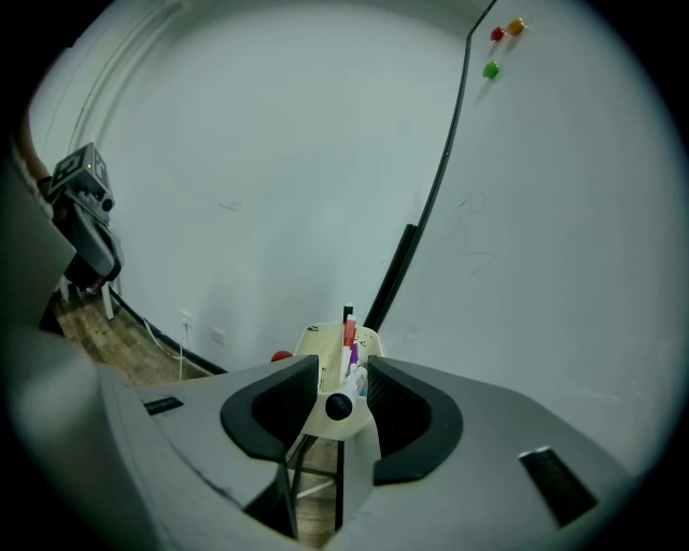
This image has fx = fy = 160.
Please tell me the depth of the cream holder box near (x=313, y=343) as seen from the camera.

approx. 218 mm

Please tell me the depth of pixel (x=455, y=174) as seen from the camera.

approx. 147 mm

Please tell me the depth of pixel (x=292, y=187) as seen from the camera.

approx. 586 mm

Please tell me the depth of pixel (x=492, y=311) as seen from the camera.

approx. 72 mm

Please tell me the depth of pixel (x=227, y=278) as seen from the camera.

approx. 667 mm

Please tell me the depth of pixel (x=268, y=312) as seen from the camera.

approx. 710 mm

